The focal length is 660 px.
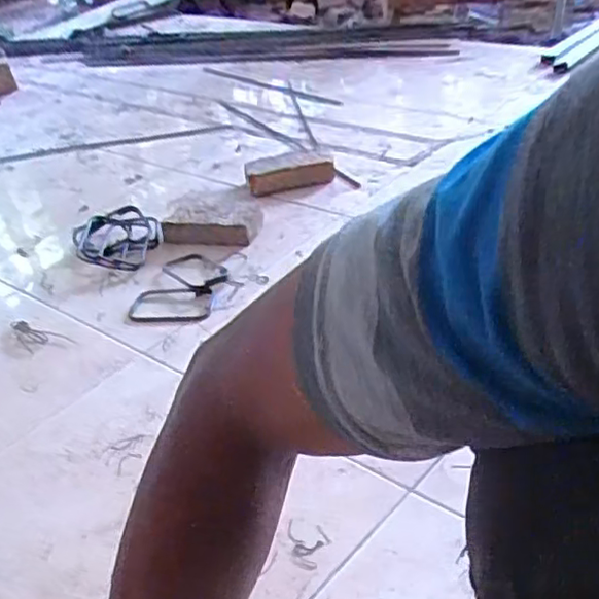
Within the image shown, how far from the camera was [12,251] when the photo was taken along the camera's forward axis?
4.266 feet

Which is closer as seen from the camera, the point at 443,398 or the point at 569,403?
the point at 569,403

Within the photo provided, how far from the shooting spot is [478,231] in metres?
0.19

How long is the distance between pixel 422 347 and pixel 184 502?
188 millimetres

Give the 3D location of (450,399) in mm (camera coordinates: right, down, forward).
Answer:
(47, 33, 201)

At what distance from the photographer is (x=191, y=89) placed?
6.322 ft

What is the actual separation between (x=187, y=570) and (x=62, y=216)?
3.850 ft

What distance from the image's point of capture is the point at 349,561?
650 millimetres

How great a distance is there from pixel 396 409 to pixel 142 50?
209.9 cm

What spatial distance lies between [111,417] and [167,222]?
0.49 m

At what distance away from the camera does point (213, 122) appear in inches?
68.16

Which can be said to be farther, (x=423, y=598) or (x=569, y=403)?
(x=423, y=598)

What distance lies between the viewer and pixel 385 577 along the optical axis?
2.080ft

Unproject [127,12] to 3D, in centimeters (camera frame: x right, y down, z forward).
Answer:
(-50.9, -79.0, 227.3)

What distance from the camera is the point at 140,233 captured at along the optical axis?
128.6cm

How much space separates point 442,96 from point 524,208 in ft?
5.66

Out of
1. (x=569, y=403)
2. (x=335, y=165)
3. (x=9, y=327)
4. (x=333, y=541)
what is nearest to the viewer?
(x=569, y=403)

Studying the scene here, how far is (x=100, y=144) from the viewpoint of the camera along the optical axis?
66.15 inches

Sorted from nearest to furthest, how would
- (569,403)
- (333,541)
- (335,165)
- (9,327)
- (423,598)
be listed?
1. (569,403)
2. (423,598)
3. (333,541)
4. (9,327)
5. (335,165)

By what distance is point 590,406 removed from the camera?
17.0cm

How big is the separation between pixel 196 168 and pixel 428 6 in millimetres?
1375

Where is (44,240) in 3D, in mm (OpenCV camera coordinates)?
(-476, -87, 1316)

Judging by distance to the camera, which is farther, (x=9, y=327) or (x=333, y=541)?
(x=9, y=327)
